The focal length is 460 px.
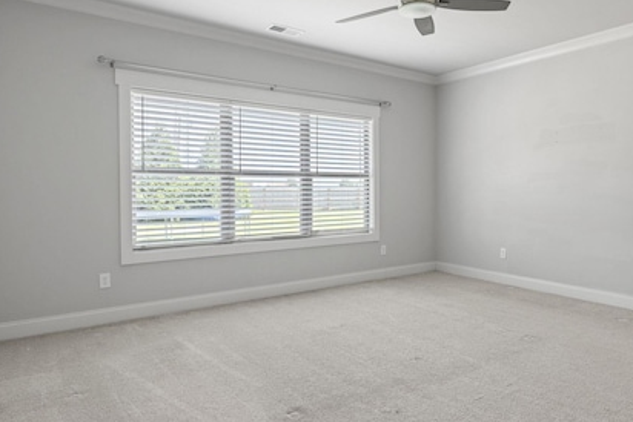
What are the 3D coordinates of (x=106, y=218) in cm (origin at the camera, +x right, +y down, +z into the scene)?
(-170, 6, 417)

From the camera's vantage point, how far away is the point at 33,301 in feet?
12.9

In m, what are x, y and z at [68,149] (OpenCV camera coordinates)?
(-1.93, -0.50, 4.01)

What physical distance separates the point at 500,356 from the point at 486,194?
2.82 meters

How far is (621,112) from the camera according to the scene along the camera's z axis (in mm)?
3987

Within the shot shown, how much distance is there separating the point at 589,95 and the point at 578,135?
41 centimetres

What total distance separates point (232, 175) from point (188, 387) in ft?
7.68

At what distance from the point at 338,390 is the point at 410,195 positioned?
3683 mm

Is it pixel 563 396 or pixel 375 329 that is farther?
pixel 375 329

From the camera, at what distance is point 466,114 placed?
5.64 m

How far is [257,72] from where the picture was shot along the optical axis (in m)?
4.79

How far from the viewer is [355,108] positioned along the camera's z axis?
213 inches

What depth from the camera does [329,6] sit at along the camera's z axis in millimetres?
3809

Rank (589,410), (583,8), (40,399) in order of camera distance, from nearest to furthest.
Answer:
(589,410) → (40,399) → (583,8)

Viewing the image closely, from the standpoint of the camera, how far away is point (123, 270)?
426 centimetres

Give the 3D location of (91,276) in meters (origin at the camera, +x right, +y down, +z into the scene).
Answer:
(-1.80, 0.53, 4.14)

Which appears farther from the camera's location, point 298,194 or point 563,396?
point 298,194

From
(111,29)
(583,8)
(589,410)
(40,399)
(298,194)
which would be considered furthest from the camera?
(298,194)

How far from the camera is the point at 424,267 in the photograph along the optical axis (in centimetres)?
609

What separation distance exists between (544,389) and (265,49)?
13.0ft

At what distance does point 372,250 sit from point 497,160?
1.86 meters

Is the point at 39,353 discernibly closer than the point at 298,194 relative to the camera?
Yes

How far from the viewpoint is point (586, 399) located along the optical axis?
2326 millimetres
